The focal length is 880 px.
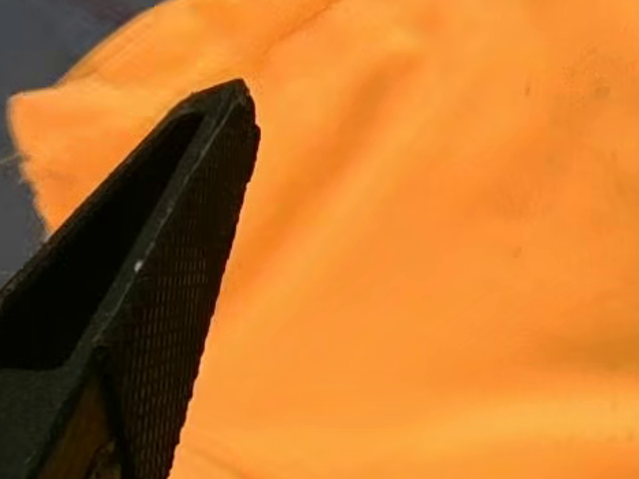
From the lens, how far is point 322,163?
7.69 inches

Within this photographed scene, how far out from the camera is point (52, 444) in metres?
0.075

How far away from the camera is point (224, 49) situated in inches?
8.21

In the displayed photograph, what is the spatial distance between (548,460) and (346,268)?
59 mm

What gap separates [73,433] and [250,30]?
0.459 ft

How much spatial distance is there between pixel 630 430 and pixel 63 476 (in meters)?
0.113

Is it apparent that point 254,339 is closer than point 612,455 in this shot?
No

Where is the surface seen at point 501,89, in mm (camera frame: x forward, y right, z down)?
(169, 36, -29)

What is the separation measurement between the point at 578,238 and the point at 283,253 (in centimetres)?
6.9

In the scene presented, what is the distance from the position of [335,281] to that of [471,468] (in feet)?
0.160

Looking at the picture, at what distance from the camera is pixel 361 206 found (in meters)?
0.192

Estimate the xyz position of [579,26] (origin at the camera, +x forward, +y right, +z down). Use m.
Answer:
(0.157, 0.048, -0.040)

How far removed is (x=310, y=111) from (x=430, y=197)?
0.034 meters

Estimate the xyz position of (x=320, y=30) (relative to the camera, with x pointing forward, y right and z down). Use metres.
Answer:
(0.193, 0.000, -0.045)

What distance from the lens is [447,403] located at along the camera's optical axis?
184 millimetres

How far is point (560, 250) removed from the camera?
6.51 inches

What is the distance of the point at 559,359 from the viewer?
0.550ft

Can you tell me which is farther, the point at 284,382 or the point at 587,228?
the point at 284,382

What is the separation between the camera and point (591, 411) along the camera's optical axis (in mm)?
164

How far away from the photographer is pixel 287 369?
0.679ft
